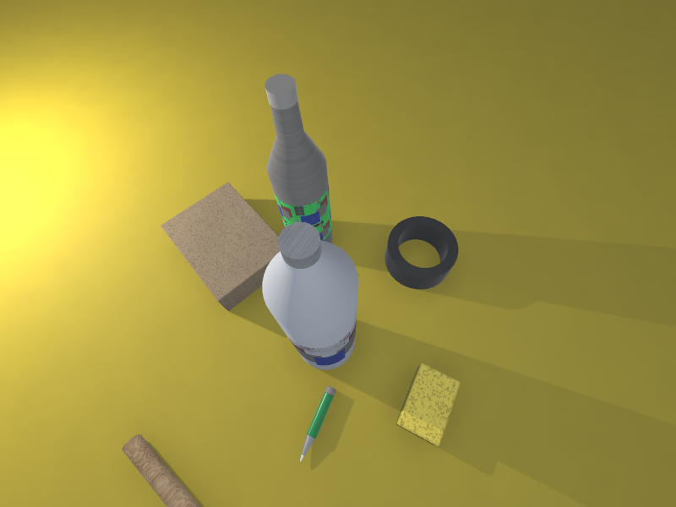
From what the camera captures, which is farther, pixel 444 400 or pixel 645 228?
pixel 645 228

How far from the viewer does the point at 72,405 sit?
19.11 inches

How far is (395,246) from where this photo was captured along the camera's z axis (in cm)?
53.1

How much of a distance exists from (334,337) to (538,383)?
0.337 metres

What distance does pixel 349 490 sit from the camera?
43.0cm

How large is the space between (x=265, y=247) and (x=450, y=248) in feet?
0.945

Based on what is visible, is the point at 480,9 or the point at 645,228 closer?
the point at 645,228

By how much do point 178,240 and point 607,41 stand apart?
1.060 m

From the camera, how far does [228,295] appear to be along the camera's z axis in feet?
1.659

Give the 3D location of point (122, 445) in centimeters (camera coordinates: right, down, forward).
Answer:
(-29.1, 26.0, 46.0)

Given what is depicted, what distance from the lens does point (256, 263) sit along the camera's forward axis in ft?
1.712

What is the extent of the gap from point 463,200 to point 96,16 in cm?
109.3

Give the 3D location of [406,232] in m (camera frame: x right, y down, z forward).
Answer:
(0.111, -0.034, 0.557)

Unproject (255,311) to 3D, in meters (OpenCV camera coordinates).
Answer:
(-0.131, 0.092, 0.540)

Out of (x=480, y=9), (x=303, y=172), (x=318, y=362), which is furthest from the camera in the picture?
(x=480, y=9)

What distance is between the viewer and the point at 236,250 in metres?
0.533

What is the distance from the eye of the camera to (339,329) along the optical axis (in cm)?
32.2

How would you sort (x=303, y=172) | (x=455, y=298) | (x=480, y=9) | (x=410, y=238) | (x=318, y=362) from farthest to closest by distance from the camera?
(x=480, y=9)
(x=410, y=238)
(x=455, y=298)
(x=318, y=362)
(x=303, y=172)

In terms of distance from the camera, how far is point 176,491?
0.416 meters

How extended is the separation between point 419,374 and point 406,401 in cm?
4.0

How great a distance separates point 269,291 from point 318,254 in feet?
0.238

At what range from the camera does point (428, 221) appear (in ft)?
1.802
